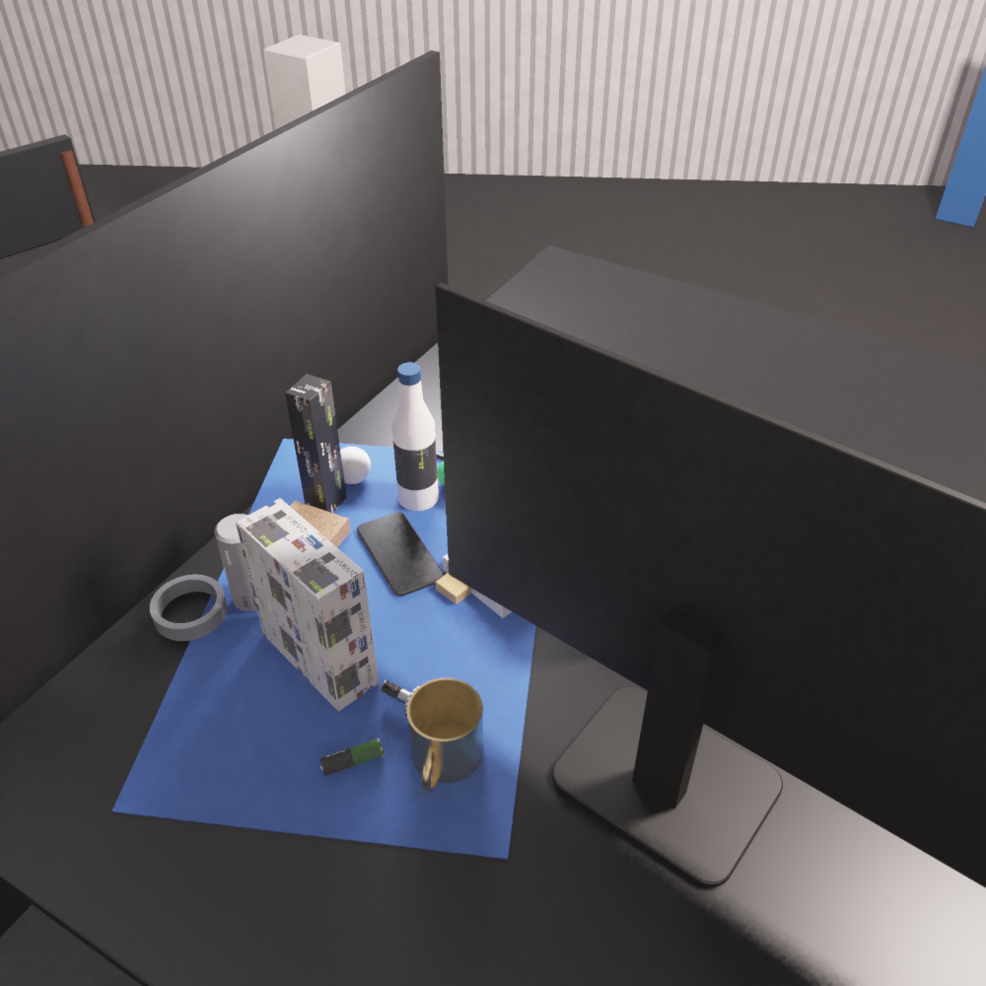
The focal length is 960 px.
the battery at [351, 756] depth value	108 cm
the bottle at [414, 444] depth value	133 cm
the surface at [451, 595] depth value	127 cm
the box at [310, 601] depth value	104 cm
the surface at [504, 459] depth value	95 cm
